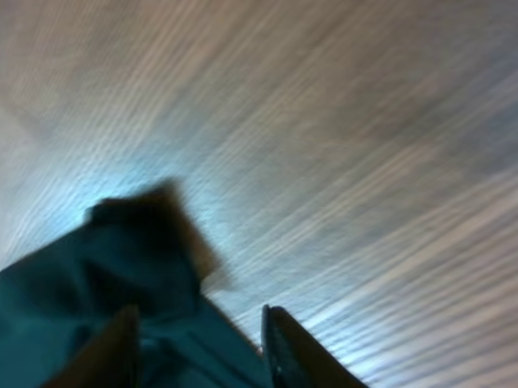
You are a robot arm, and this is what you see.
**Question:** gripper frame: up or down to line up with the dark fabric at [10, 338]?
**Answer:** It's down.

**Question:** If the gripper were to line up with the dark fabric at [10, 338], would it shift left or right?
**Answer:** Left, as far as I can tell.

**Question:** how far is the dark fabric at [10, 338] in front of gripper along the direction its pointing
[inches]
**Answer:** Roughly 5in.

